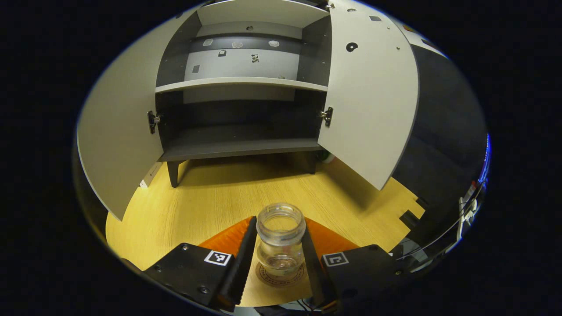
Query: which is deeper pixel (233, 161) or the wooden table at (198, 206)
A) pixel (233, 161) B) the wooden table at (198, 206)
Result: A) pixel (233, 161)
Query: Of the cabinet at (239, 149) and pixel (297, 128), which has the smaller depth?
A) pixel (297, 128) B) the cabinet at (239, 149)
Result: B) the cabinet at (239, 149)
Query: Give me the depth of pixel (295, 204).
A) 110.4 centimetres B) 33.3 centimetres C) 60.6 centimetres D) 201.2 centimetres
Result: B) 33.3 centimetres
